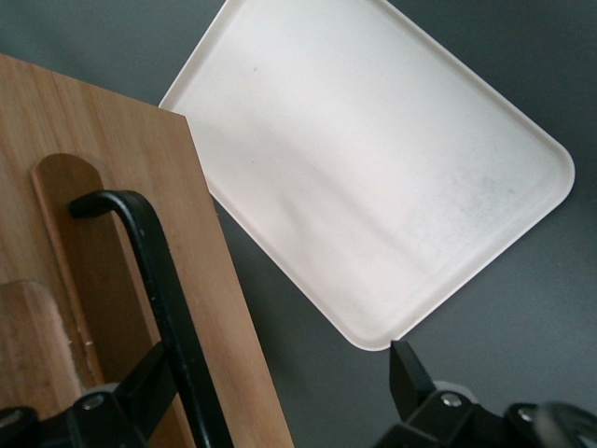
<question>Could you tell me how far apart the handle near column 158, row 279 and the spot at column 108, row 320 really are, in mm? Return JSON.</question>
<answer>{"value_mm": 40}</answer>
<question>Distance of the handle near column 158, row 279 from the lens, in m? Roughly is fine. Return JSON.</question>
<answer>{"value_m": 0.13}</answer>
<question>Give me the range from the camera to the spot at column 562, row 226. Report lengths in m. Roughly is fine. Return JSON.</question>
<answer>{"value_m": 0.32}</answer>
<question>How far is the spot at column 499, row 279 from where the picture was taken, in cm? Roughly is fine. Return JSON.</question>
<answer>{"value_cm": 34}</answer>
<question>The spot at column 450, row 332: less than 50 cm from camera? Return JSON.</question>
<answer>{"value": true}</answer>
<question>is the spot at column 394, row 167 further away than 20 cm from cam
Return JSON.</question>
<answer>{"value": true}</answer>
